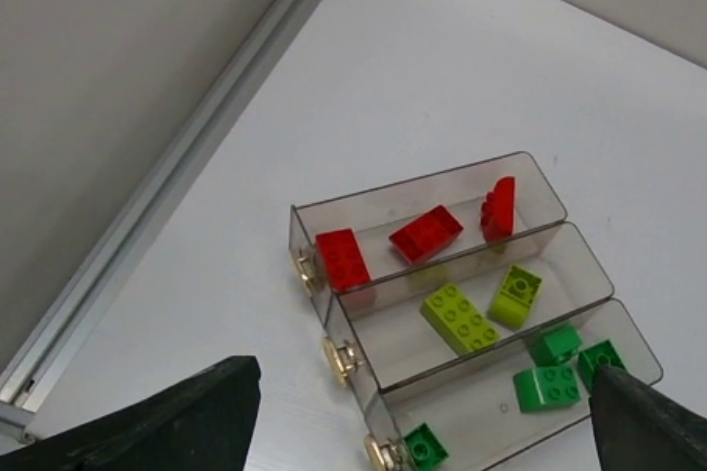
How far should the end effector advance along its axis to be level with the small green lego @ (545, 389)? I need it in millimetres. The small green lego @ (545, 389) is 184 millimetres ahead.
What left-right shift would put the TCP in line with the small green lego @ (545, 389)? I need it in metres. My estimate is 0.085 metres right.
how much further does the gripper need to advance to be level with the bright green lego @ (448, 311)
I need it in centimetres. I'd say 23.6 centimetres.
